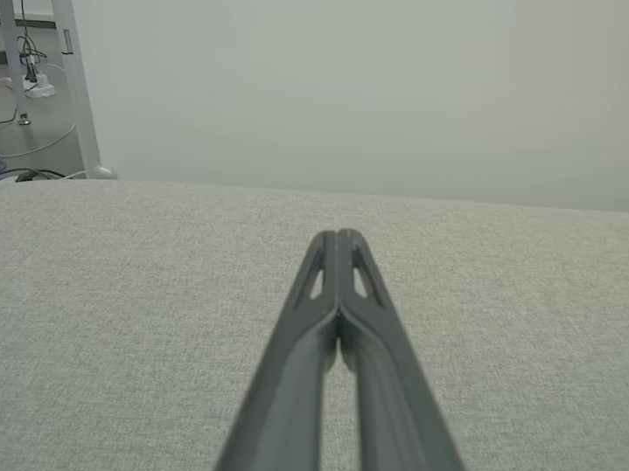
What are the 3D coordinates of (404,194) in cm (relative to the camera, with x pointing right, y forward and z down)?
(15.5, 72.9, -7.2)

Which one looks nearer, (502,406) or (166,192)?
(502,406)

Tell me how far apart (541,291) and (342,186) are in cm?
42.8

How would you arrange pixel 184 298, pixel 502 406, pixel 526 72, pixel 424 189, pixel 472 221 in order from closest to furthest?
pixel 502 406
pixel 184 298
pixel 472 221
pixel 526 72
pixel 424 189

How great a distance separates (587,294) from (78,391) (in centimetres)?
36.1

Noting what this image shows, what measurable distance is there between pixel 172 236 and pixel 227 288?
0.274 feet

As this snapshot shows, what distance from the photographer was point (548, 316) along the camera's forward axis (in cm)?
30.9

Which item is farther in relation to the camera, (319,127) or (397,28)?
(319,127)

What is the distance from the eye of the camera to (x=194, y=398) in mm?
239

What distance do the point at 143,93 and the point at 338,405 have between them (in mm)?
571

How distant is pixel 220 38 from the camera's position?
58.6cm

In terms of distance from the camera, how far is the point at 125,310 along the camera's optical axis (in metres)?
0.288

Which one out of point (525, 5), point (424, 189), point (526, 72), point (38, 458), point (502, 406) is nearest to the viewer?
point (38, 458)

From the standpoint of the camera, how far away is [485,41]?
583mm

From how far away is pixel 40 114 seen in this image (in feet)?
4.985

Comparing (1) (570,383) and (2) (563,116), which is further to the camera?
(2) (563,116)

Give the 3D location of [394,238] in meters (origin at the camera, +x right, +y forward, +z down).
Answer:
(0.072, 0.379, 0.002)

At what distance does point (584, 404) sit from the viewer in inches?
9.89

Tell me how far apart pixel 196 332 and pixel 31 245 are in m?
0.176

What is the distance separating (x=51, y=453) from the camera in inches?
8.27

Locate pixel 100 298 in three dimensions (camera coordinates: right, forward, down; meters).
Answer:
(-0.147, 0.296, 0.043)

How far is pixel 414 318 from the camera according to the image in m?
0.297

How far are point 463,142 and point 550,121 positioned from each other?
0.137 meters
